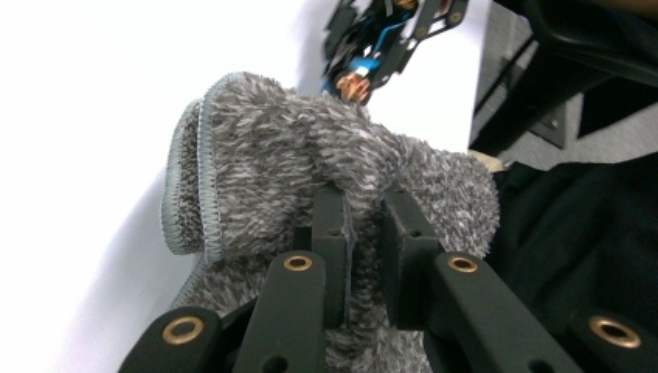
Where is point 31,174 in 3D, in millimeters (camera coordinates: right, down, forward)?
(-169, -7, 190)

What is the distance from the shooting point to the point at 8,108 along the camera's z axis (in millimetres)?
200

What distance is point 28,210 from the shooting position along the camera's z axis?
0.18 meters

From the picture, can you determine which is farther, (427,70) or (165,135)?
(427,70)

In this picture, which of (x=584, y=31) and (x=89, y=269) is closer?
(x=89, y=269)

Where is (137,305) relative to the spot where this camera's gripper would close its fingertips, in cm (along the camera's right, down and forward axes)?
(-11.4, 5.7, 6.8)

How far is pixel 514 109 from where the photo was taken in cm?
50.6

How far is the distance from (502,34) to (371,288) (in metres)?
1.78

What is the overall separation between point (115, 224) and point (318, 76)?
0.18 metres

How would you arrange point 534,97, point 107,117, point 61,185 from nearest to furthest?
point 61,185 → point 107,117 → point 534,97

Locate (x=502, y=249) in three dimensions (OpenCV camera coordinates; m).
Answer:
(0.169, 0.061, 0.328)

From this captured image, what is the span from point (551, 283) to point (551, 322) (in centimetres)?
3.5

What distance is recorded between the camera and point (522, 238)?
0.33 metres

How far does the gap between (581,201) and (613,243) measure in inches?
2.20

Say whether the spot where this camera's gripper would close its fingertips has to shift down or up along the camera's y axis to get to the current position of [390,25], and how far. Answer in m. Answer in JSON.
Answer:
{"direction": "up", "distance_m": 0.111}

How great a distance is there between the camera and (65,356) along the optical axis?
165 millimetres

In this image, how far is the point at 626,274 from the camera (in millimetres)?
290

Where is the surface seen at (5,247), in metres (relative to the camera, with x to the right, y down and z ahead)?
(-0.169, 0.032, 0.174)

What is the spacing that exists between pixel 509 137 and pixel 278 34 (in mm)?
437

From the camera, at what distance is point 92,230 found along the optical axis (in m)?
0.19

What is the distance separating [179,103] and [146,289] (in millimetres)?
124

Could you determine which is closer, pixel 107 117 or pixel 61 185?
pixel 61 185

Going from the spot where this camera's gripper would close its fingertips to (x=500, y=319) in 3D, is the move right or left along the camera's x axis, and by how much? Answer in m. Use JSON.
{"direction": "right", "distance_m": 0.017}

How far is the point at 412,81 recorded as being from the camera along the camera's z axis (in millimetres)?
304

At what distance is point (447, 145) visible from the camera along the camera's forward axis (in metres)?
0.29

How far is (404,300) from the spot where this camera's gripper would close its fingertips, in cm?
4.3

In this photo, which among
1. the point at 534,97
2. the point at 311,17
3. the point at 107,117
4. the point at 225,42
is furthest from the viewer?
the point at 534,97
